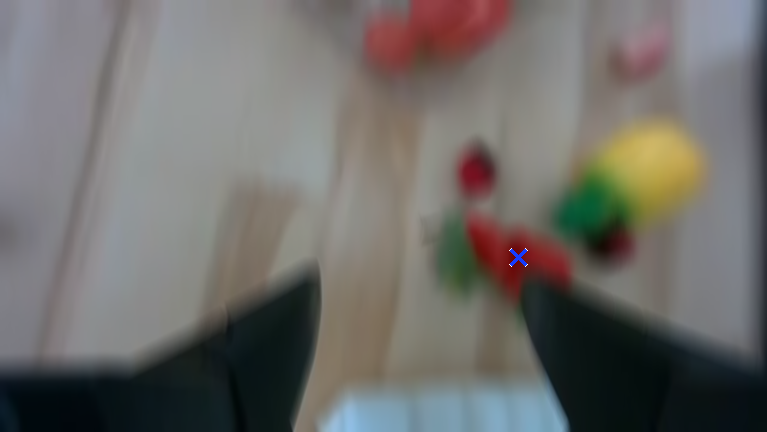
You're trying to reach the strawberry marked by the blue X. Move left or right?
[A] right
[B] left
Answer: [A] right
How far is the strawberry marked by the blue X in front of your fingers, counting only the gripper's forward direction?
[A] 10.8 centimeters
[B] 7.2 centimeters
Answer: [B] 7.2 centimeters
